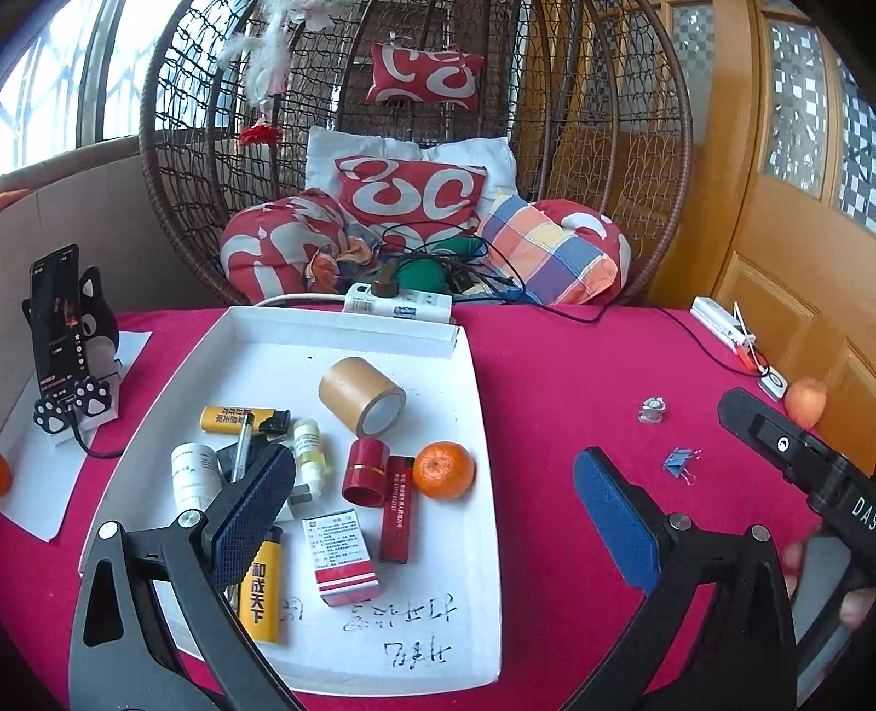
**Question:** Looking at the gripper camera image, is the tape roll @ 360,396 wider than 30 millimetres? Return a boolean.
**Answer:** True

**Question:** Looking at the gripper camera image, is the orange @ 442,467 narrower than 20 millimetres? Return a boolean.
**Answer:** False

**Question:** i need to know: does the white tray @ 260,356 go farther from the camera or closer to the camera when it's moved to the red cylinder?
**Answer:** Closer

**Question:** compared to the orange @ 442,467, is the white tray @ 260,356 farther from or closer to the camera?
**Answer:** Farther

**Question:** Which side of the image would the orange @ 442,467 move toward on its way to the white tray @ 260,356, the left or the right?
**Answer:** Left

